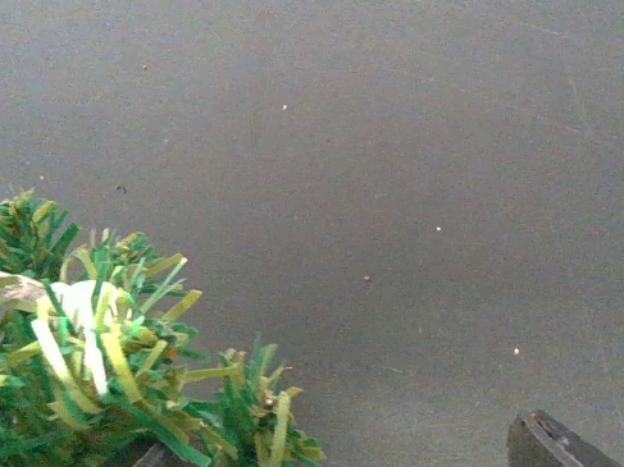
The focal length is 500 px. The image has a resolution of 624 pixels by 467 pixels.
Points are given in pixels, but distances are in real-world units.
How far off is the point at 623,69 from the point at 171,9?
0.320 m

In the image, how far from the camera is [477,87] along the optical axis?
0.993 ft

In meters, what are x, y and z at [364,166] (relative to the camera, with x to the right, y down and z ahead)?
(0.032, -0.040, 0.303)

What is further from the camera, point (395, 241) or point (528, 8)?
point (528, 8)

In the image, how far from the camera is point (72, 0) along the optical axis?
438mm

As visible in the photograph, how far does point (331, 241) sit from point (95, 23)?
0.283m

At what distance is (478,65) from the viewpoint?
308 millimetres

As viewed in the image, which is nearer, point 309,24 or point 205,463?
point 205,463

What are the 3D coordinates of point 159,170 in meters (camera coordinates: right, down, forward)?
(-0.101, -0.041, 0.344)

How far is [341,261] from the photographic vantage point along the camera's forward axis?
284mm

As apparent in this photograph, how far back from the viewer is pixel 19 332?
0.385 ft

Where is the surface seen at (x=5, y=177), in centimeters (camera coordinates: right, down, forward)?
(-22.4, -4.1, 38.1)

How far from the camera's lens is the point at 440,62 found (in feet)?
1.039

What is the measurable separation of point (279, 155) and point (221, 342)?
0.398 feet

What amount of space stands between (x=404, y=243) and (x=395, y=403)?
0.284 ft

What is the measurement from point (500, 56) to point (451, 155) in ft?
0.241

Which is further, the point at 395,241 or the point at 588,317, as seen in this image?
the point at 395,241

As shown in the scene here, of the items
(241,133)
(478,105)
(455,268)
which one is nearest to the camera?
(455,268)

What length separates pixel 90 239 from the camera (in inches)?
12.91

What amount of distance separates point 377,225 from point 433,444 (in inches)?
4.76

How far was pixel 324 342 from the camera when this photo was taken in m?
0.269

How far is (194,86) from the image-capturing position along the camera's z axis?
365mm

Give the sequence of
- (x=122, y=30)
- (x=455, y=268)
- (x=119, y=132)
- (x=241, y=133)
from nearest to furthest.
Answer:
(x=455, y=268), (x=241, y=133), (x=119, y=132), (x=122, y=30)
